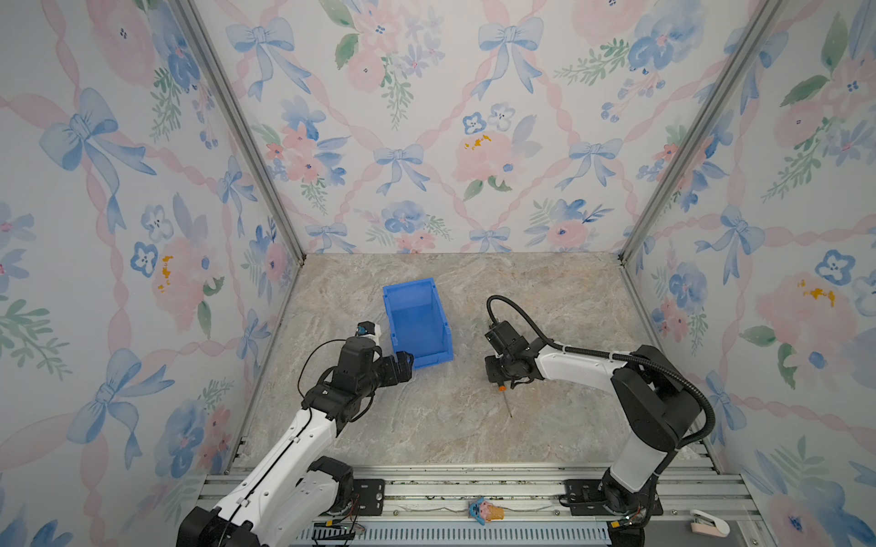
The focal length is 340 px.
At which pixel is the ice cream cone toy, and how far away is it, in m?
(484, 512), 0.711 m
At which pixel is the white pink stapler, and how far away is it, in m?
(702, 522), 0.710 m
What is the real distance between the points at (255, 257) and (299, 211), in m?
0.222
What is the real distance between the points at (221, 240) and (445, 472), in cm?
78.8
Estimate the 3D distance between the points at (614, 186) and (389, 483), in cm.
103.6
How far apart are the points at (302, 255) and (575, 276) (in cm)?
97.1
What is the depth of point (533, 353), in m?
0.675
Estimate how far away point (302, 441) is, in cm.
51.0
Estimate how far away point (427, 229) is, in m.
1.178
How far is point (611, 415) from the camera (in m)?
0.870
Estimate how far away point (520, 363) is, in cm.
68.9
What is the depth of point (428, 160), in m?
0.983
